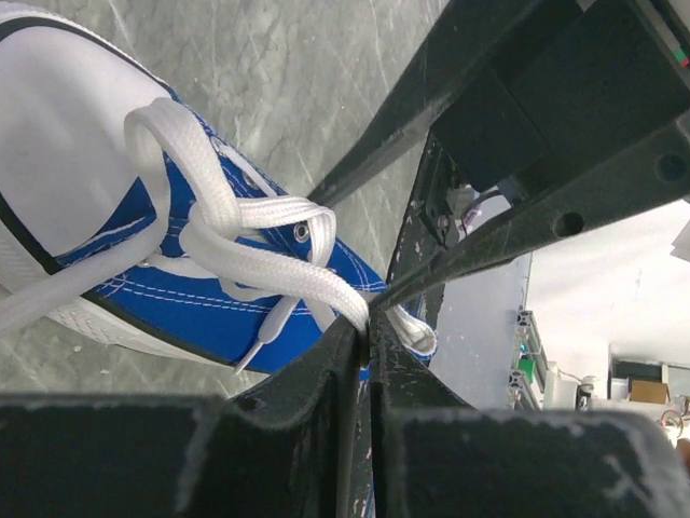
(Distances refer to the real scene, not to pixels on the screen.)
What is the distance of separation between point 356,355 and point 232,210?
0.167 feet

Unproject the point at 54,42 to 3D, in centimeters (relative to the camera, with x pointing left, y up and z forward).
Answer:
(8.2, 6.1, 13.8)

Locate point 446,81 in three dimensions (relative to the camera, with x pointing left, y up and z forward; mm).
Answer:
(-33, 56, 145)

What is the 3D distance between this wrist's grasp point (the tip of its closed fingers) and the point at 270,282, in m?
0.037

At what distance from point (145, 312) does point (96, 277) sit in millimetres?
25

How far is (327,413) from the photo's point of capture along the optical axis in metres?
0.074

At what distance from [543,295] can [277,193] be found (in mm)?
1922

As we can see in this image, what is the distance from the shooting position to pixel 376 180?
37.8 cm

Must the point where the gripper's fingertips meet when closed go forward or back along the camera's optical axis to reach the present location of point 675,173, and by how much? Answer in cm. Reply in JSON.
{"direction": "back", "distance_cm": 2.6}

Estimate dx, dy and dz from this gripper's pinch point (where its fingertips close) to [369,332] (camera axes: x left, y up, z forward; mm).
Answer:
(-1, -3, -15)

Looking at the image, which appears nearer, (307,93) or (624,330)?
(307,93)

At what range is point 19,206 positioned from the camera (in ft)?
0.445

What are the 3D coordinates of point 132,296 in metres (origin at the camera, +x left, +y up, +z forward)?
(0.073, -0.013, 0.167)

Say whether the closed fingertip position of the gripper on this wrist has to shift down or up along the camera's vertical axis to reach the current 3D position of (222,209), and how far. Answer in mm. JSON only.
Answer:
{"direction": "up", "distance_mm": 31}

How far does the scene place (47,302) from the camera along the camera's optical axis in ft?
0.486

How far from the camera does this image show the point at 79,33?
0.146 meters

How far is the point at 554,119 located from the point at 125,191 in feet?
0.455

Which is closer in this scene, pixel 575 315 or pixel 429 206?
pixel 429 206

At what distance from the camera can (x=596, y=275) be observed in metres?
1.667

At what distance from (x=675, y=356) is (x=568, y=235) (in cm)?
264.5

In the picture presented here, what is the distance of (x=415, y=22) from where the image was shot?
440mm

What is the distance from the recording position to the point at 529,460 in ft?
0.100

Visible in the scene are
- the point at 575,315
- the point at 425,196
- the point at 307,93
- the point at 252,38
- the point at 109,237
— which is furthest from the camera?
the point at 575,315

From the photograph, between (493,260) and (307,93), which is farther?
(307,93)

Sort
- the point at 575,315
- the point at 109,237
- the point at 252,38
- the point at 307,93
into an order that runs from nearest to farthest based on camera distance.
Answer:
the point at 109,237 < the point at 252,38 < the point at 307,93 < the point at 575,315

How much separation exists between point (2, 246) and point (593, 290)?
196.8cm

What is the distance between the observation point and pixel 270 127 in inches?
10.69
